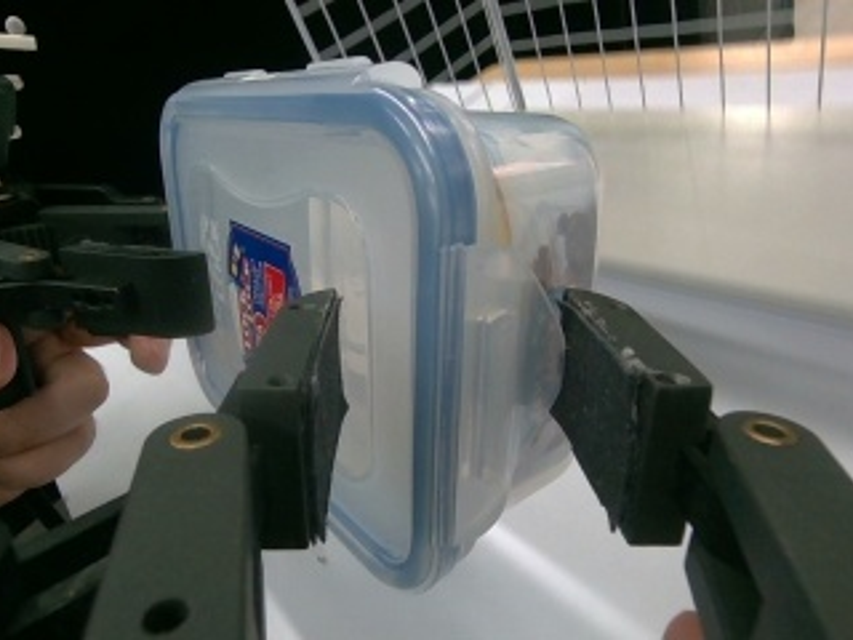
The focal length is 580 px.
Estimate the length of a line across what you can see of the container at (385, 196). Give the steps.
Real span ~ 9.4 cm
Edge pixels: (368, 65), (423, 587)
Span in the image = sqrt((423 - 368)**2 + (587 - 65)**2) = 525 px
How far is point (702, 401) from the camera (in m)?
0.074
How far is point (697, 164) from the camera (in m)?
0.321
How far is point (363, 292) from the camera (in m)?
0.102
